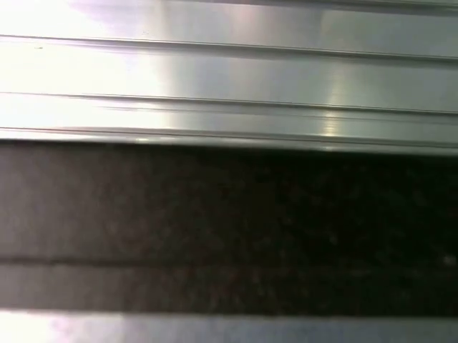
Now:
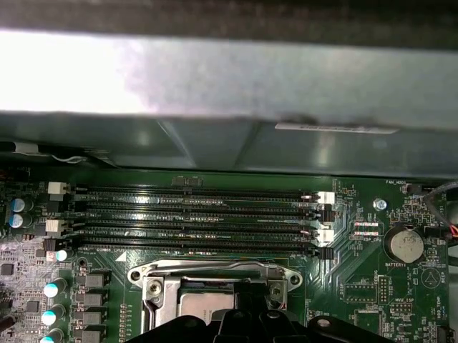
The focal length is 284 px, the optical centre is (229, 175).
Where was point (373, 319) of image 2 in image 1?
out of view
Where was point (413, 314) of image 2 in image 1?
out of view
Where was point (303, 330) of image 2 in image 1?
out of view
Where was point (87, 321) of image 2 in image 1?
out of view
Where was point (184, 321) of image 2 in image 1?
on the gripper
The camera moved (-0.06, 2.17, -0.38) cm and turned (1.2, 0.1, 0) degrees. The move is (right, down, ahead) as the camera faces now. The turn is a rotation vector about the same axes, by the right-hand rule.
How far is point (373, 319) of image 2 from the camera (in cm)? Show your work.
Same point in image 1: out of view, so can't triangulate
Depth by eye ≈ 16.9 cm
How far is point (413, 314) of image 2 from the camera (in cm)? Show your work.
Same point in image 1: out of view, so can't triangulate
Depth by eye ≈ 17.0 cm
